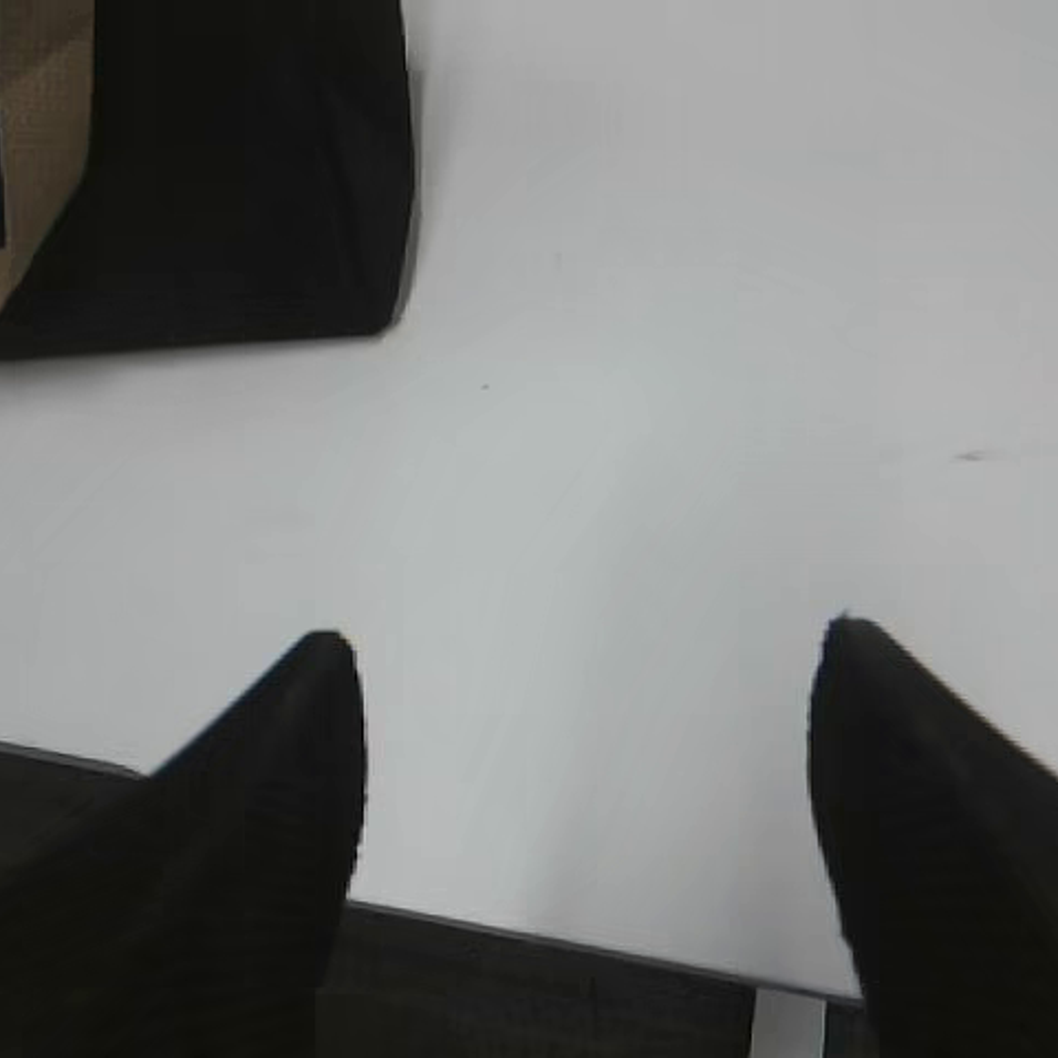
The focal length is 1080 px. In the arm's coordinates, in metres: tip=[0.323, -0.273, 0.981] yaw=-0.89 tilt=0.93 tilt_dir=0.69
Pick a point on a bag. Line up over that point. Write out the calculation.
Bag: at (223, 177)
Where the gripper would land: (584, 938)
Gap right in the picture ≈ -0.116 m
Gap up in the picture ≈ 0.228 m
Picture right, in the arm's axes = (cos(yaw), sin(yaw)) = (cos(-0.89), sin(-0.89)) = (0.629, -0.777)
Picture up, in the arm's axes = (-sin(yaw), cos(yaw)) = (0.777, 0.629)
Move = gap right · picture right + gap up · picture up = -0.116 · (0.629, -0.777) + 0.228 · (0.777, 0.629) = (0.104, 0.234) m
New position = tip + move = (0.323, -0.273) + (0.104, 0.234) = (0.427, -0.039) m
Distance to move = √(0.104² + 0.234²) = 0.256 m
Already lined up (within 0.02 m)? 0.256 ≥ 0.02, so no
